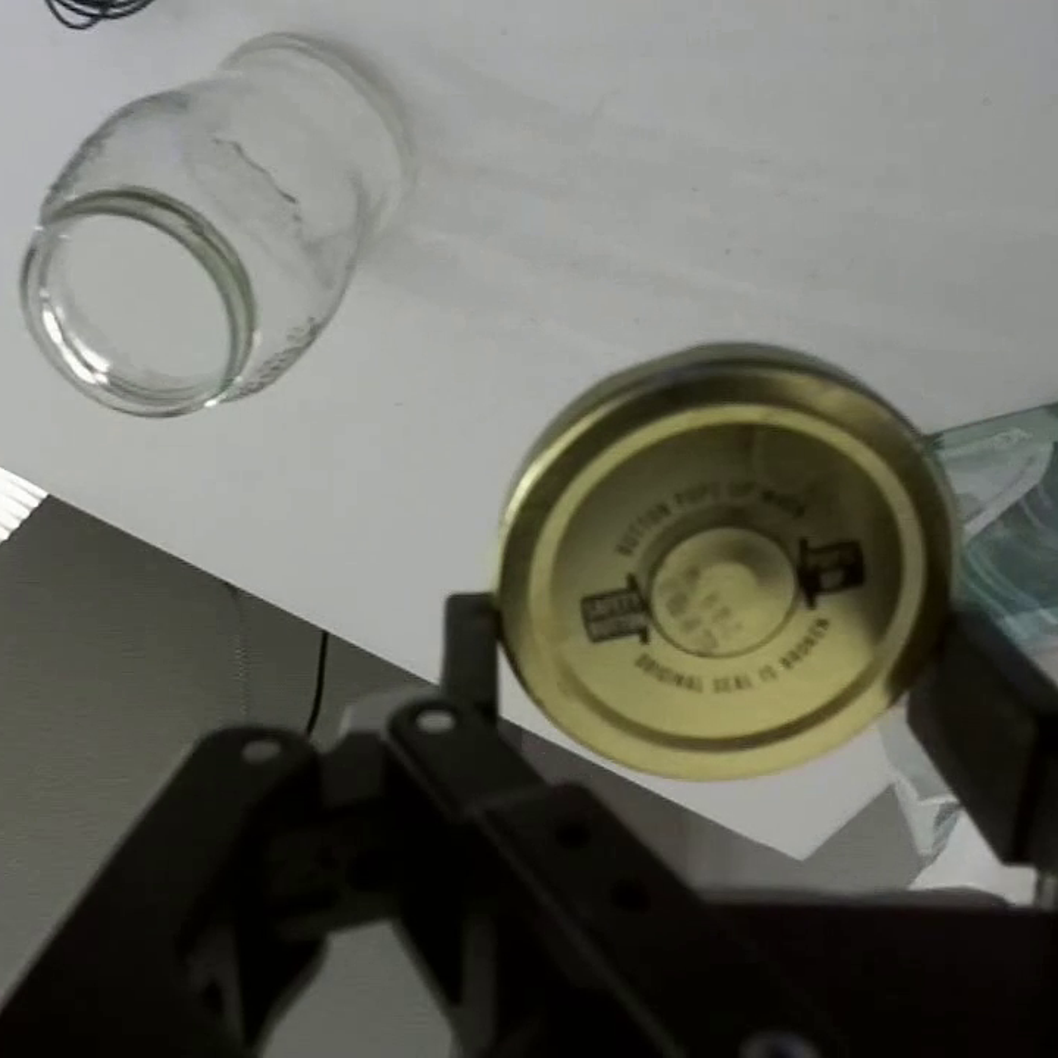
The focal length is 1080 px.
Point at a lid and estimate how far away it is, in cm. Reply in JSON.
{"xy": [728, 526], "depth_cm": 14.7}
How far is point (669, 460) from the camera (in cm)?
14.4
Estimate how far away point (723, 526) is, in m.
0.147
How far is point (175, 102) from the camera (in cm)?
29.9
